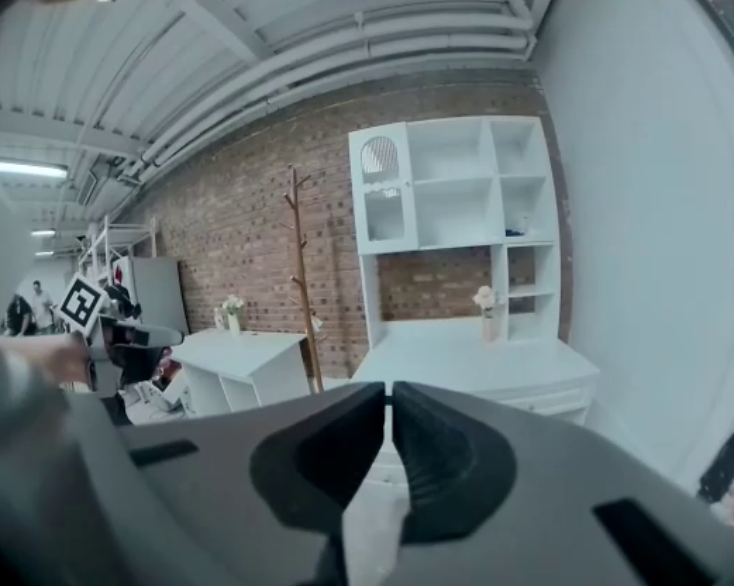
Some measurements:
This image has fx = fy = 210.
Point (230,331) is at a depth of 68 in.
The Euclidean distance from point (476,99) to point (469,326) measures 59 in.
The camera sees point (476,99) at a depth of 38 in.
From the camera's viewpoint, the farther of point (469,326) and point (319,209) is point (319,209).
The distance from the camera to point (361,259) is 42 in.
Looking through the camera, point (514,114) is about 36 in away.
